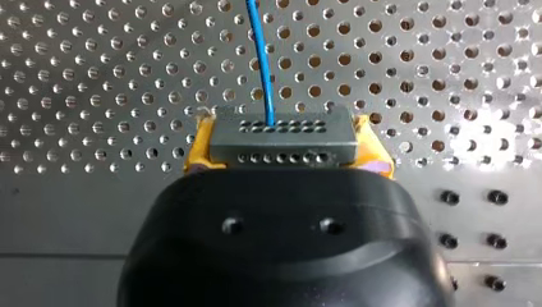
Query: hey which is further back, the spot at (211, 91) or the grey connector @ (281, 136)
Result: the spot at (211, 91)
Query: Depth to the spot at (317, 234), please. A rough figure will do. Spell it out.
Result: seven centimetres
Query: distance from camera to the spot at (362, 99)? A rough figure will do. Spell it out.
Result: twenty-six centimetres
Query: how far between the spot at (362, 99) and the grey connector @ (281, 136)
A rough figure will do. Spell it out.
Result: sixteen centimetres
